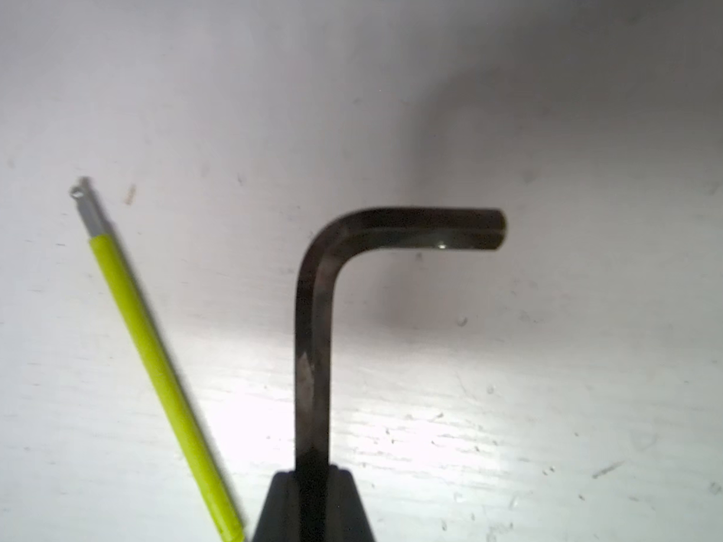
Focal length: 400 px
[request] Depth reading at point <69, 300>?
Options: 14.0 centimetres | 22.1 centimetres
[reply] 14.0 centimetres
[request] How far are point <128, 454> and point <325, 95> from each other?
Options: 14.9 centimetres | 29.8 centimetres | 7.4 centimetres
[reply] 14.9 centimetres
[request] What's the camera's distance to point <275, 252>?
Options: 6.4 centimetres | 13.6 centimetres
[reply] 13.6 centimetres
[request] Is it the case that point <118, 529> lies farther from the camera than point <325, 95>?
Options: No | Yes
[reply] Yes
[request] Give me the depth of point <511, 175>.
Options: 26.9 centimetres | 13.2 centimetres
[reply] 13.2 centimetres
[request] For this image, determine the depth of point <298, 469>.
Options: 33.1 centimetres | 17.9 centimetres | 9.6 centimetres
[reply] 9.6 centimetres
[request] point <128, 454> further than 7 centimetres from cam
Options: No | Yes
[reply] Yes
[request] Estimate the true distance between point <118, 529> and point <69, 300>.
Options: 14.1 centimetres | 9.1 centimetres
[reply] 9.1 centimetres
